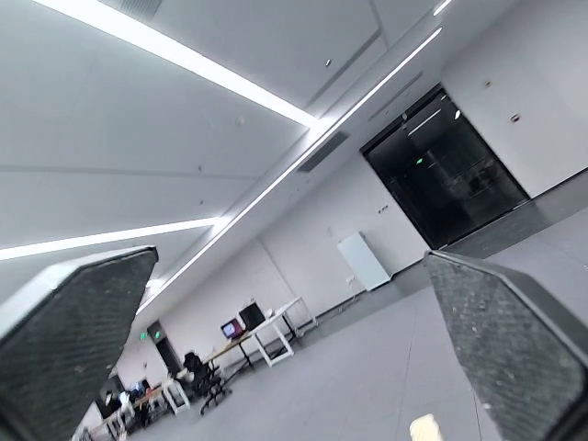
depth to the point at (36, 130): 64.9 inches
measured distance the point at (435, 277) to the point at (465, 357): 0.9 inches
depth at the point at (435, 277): 3.5 inches
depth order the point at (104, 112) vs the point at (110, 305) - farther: the point at (104, 112)
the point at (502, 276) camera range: 2.4 inches
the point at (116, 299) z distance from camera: 2.9 inches
